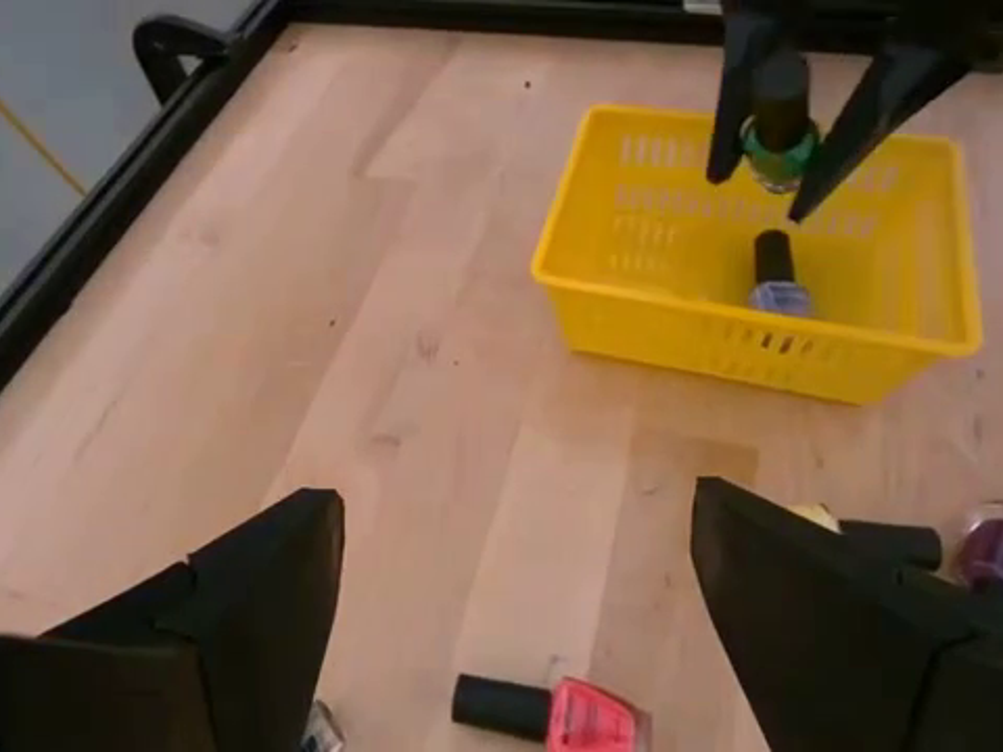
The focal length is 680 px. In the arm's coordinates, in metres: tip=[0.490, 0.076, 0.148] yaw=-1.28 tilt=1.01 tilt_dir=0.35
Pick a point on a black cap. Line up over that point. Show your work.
Black cap: at (500, 707)
Spot straight below the gripper: (528, 696)
Gap right in the image ≈ -0.009 m
Gap up in the image ≈ -0.002 m
Image right, in the arm's axes = (cos(yaw), sin(yaw)) = (cos(-1.28), sin(-1.28)) = (0.287, -0.958)
Image up, in the arm's axes = (-sin(yaw), cos(yaw)) = (0.958, 0.287)
Move = gap right × image right + gap up × image up = -0.009 × (0.287, -0.958) + (-0.002) × (0.958, 0.287) = (-0.004, 0.008) m
Goal = tip + move = (0.490, 0.076) + (-0.004, 0.008) = (0.486, 0.084) m
Length of the move = √((-0.004)² + 0.008²) = 0.009 m
Lined up before the move (within 0.02 m)? 0.009 < 0.02, so yes
